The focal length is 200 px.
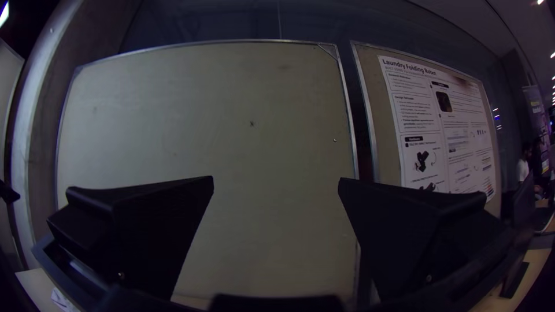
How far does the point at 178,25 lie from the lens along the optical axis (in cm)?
100.6

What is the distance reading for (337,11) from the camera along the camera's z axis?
1.076m

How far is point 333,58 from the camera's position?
2.674 ft

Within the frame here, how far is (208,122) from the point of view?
0.695 metres

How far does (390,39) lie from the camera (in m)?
1.056

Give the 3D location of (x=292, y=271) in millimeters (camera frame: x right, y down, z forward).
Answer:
(55, 496, 575)

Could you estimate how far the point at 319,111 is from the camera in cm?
73.9

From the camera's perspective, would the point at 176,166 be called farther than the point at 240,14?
No

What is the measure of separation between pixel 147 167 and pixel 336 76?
33.27 inches

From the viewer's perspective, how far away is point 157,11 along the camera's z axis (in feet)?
3.446

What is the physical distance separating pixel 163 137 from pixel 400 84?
1042 mm

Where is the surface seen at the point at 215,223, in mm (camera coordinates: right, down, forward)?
(-206, 312, 604)

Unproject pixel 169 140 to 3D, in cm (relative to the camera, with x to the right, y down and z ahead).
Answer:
(-40.0, 3.1, 66.5)

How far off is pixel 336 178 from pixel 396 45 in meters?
1.012

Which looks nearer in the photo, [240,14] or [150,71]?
[150,71]

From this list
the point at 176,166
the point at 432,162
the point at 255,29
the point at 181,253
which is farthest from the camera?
the point at 255,29

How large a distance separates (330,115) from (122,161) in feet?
2.810

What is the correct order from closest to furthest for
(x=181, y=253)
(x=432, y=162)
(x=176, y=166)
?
1. (x=181, y=253)
2. (x=176, y=166)
3. (x=432, y=162)

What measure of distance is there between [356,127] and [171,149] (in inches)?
27.74

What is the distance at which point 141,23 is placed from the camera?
1.022m

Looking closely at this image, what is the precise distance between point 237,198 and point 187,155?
23.8 centimetres

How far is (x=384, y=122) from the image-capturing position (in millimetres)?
721

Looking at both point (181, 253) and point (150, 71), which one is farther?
point (150, 71)
